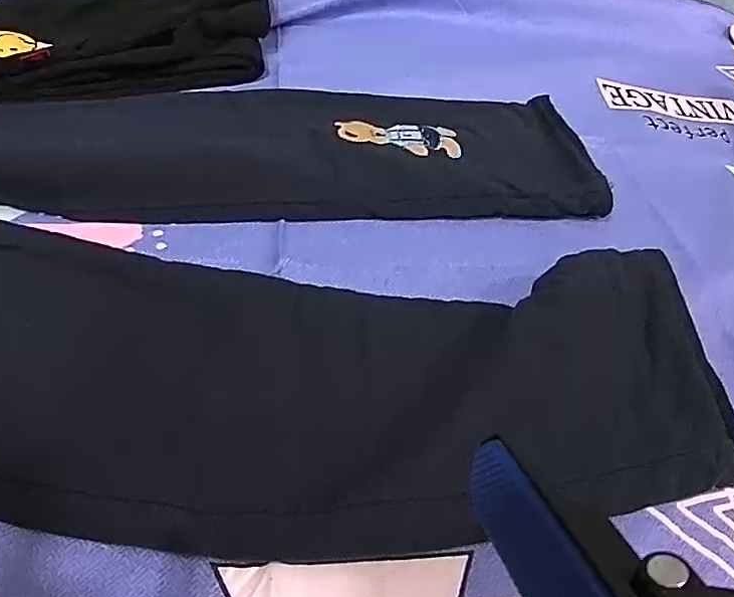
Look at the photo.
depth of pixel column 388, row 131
38.9 cm, roughly.
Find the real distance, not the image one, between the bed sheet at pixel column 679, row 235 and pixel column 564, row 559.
About 33.4 cm, straight-line.
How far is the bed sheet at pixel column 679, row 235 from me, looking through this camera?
It's 36.1 cm away.
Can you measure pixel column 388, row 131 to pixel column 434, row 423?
They're about 21.6 cm apart.
